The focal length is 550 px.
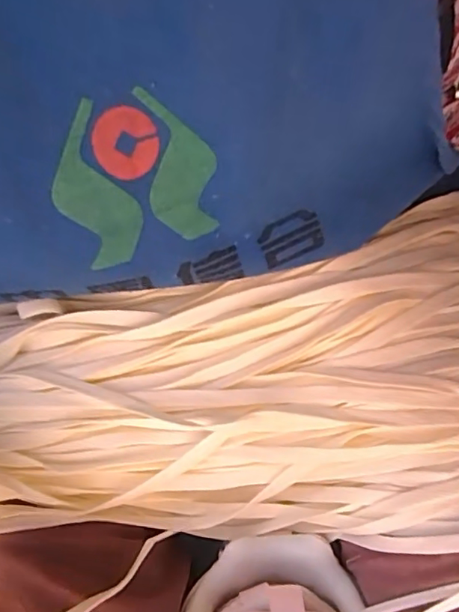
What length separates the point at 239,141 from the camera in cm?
23.7

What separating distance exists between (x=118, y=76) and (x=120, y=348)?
0.379 feet

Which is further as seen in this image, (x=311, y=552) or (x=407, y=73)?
(x=311, y=552)

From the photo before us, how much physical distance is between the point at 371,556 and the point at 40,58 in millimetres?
246

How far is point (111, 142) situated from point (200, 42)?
4.8cm

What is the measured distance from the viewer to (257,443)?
262 mm

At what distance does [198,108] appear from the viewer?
0.227 m

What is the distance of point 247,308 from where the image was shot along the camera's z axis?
0.282 metres

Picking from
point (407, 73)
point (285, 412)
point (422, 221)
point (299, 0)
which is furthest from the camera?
point (422, 221)

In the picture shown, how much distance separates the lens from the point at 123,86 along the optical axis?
8.75 inches

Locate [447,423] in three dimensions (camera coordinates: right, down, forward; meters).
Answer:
(0.105, 0.057, 0.251)

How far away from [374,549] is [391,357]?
9.6 centimetres

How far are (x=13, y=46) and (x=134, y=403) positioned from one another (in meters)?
0.141

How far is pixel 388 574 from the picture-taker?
239 millimetres

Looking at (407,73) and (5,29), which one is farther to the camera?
(407,73)

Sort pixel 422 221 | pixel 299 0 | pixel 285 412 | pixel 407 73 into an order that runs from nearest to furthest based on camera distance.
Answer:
1. pixel 299 0
2. pixel 407 73
3. pixel 285 412
4. pixel 422 221

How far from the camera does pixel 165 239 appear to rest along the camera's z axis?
0.830 feet

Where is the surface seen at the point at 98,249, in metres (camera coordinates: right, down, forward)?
(-0.054, -0.020, 0.244)

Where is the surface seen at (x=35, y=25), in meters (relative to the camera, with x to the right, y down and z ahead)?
(-0.061, -0.084, 0.204)

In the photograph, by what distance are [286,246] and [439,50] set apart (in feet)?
0.310

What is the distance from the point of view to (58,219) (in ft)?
0.768

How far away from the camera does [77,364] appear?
10.67 inches

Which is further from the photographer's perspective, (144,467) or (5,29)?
(144,467)
